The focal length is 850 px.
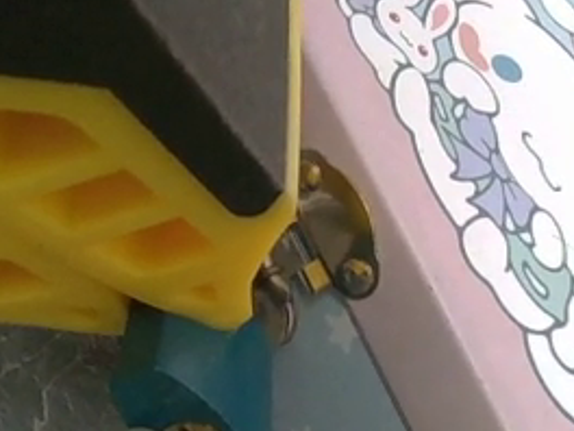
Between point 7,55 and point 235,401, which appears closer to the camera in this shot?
point 7,55

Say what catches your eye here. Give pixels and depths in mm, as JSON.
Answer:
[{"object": "teal-blue padlock", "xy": [196, 384], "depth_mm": 94}]

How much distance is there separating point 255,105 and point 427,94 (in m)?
0.074

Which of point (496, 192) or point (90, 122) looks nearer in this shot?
point (90, 122)

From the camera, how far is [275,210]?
76 mm

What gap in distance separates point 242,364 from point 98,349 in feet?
0.243

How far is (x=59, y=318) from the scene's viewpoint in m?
0.099

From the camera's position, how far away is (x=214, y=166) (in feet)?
0.221

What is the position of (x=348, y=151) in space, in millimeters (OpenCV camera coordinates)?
(9, -9, 123)

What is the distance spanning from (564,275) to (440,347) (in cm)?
3.1

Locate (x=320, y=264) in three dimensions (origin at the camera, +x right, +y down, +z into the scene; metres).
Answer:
(0.005, 0.007, 0.123)

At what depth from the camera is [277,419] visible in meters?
0.134

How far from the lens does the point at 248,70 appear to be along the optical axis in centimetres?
6.9

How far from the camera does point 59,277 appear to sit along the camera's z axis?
86 mm

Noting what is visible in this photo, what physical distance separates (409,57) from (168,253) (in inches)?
2.79

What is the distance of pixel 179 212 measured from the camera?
7.4 cm

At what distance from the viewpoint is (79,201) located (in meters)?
0.072
